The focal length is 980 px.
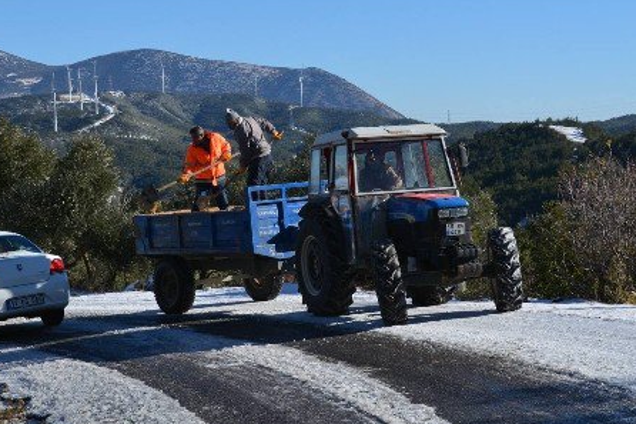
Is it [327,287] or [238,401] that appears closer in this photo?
[238,401]

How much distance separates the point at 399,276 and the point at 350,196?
1326 mm

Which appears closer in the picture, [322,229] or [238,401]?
[238,401]

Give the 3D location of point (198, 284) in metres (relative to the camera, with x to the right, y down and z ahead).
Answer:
(-1.86, 1.14, 15.38)

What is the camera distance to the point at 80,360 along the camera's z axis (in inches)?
428

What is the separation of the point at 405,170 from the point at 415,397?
16.1 feet

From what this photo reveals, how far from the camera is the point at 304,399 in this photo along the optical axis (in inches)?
315

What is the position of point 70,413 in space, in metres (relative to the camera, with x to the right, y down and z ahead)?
(-2.05, 1.67, 8.16)

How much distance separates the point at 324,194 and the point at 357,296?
4021 millimetres

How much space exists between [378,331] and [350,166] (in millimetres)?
2111

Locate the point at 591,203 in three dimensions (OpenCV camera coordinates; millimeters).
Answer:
(4162, -132, 15083)

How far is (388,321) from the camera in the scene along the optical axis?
11.3m

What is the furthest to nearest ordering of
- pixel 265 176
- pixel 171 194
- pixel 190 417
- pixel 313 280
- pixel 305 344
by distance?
pixel 171 194 → pixel 265 176 → pixel 313 280 → pixel 305 344 → pixel 190 417

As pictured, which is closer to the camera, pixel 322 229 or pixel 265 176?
pixel 322 229

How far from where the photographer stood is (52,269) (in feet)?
46.8

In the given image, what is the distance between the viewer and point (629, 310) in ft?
38.6

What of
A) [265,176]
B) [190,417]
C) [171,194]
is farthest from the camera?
[171,194]

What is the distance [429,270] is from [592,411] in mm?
4595

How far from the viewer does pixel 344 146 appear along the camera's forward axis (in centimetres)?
1206

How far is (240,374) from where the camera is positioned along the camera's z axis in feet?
30.2

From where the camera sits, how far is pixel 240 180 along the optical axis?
36.3m

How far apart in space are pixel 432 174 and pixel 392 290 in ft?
6.24

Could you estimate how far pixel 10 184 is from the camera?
38.4 metres
